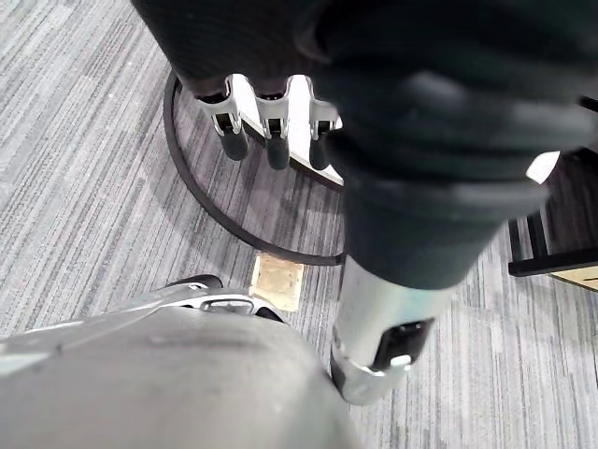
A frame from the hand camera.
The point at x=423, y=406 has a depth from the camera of 657 millimeters.
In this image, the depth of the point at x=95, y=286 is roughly 514 millimeters.
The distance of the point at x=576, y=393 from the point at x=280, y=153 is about 1153 millimeters.
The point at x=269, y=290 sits 627 millimeters from the camera.
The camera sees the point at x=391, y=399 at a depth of 635 millimeters.
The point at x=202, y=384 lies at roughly 136 millimeters from the camera.
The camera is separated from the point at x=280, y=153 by 192 millimeters.
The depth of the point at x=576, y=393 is 822 millimeters.
